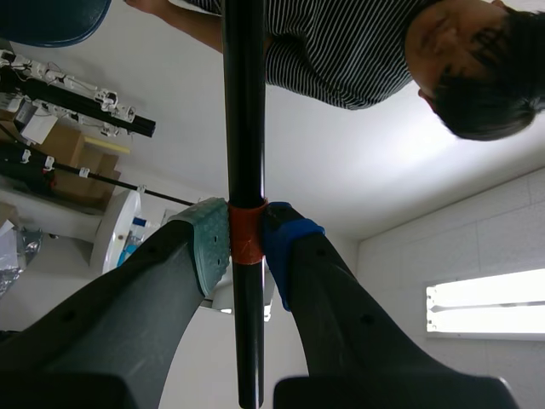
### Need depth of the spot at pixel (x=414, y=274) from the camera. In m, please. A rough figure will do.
2.18 meters

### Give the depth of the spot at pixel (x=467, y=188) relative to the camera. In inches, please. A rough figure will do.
75 inches

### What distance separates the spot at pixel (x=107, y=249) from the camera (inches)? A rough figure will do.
72 inches

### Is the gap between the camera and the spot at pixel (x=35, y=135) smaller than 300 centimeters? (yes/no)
Yes

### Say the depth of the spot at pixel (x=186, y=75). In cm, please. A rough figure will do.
145 centimeters

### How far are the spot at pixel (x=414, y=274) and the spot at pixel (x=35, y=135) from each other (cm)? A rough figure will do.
233 centimeters

